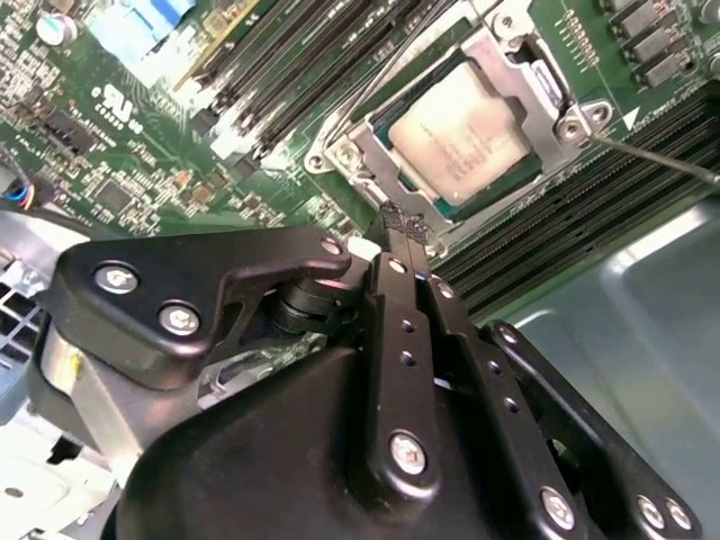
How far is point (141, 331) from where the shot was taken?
0.065 metres

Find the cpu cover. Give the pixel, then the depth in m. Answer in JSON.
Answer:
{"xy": [529, 86], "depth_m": 0.156}

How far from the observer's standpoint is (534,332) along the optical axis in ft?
0.673

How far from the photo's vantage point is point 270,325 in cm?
10.7

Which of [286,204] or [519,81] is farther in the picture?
[286,204]

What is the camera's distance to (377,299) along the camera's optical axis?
0.328 feet

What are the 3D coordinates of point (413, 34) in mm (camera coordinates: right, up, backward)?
(19, 79, -151)

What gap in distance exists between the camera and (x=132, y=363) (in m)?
0.067

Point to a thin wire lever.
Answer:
(663,161)

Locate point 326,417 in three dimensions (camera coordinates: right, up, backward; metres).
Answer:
(-0.005, -0.024, -0.071)

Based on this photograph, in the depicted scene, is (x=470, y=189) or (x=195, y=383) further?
(x=470, y=189)

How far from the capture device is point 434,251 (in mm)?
196

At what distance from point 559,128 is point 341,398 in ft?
0.452

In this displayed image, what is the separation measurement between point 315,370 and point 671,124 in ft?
0.555

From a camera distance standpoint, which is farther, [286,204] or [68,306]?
[286,204]

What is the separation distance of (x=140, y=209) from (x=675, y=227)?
0.230 m

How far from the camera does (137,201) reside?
0.610 ft

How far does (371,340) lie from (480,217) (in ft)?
0.389

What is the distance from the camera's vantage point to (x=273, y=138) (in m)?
0.168
